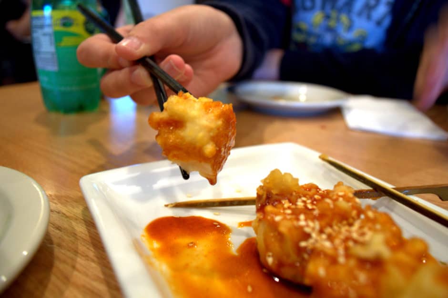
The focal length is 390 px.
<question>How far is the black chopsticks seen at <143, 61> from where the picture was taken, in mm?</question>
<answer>approx. 301 mm</answer>
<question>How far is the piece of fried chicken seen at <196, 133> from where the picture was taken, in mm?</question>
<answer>approx. 224 mm</answer>
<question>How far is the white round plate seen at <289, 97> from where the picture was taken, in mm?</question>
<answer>approx. 523 mm</answer>
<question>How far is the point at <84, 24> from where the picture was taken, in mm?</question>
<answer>approx. 397 mm</answer>
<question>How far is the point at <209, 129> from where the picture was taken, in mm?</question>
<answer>approx. 224 mm</answer>
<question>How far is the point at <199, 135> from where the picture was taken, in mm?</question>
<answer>approx. 223 mm</answer>
